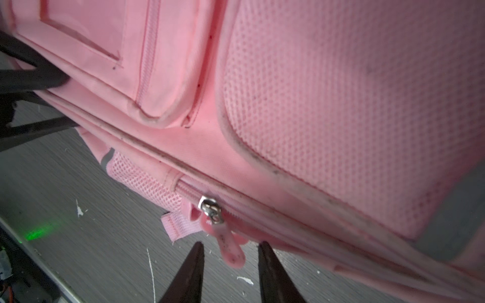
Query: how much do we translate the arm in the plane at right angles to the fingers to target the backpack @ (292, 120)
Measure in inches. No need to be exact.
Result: Adjust 1in to the right and 3in up.
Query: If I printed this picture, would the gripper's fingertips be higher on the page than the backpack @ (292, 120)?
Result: No.
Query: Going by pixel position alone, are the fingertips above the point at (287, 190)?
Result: No.
